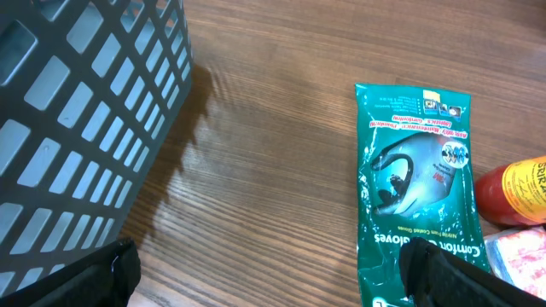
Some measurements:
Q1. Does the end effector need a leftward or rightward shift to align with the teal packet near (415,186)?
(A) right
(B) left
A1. A

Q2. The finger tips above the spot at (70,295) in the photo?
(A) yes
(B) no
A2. A

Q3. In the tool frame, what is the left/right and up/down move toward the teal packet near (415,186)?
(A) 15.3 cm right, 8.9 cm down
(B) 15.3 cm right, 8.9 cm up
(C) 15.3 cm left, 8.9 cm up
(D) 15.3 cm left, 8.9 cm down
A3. A

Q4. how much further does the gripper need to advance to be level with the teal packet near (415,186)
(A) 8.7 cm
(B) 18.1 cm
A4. B

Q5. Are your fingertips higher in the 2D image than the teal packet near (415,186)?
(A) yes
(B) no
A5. B

